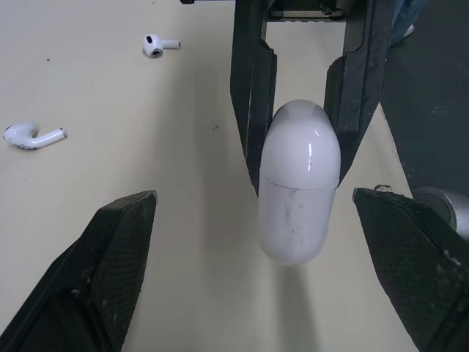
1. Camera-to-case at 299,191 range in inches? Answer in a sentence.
It's about 3.0 inches away.
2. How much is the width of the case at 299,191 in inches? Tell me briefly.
Probably around 0.9 inches.
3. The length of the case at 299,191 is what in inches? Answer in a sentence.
It measures roughly 2.0 inches.
